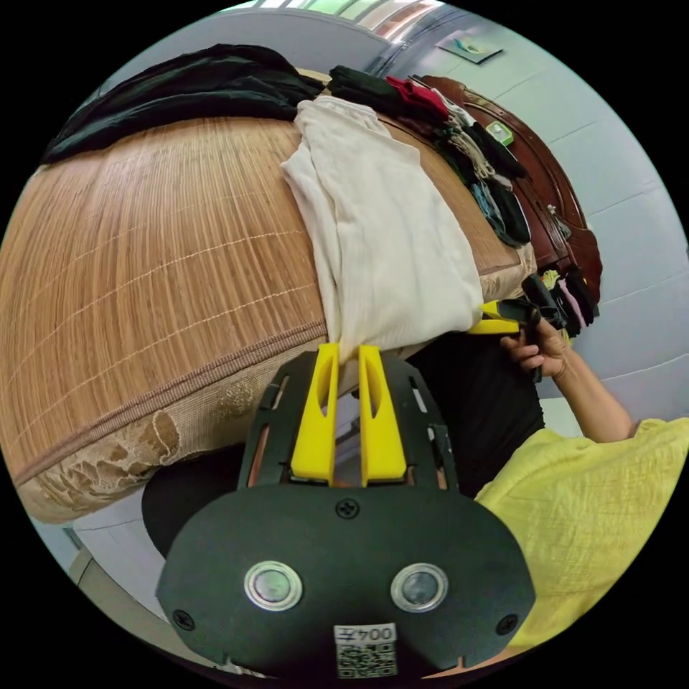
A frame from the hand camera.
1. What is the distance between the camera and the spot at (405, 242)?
~233 mm
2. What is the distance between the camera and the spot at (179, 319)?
~137 mm
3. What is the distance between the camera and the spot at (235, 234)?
~171 mm
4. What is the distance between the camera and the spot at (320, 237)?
~191 mm
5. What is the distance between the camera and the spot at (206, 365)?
~143 mm
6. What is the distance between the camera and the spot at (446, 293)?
~261 mm
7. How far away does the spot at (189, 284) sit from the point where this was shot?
~145 mm
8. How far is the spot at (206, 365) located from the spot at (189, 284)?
~77 mm
